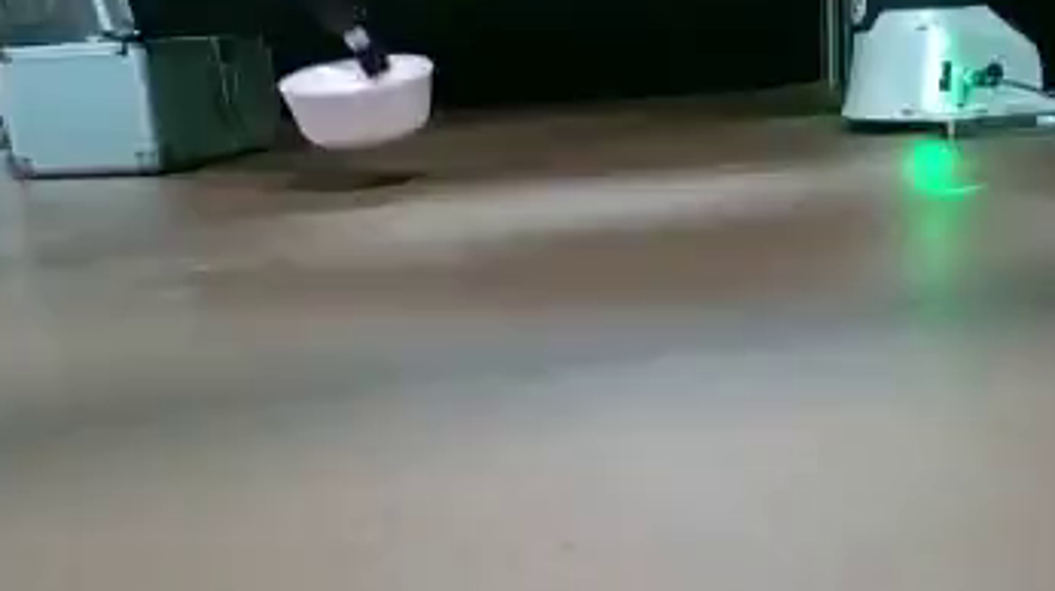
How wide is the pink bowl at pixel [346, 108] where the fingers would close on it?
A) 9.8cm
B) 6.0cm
B
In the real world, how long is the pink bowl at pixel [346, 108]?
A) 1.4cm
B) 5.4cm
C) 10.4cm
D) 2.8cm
C
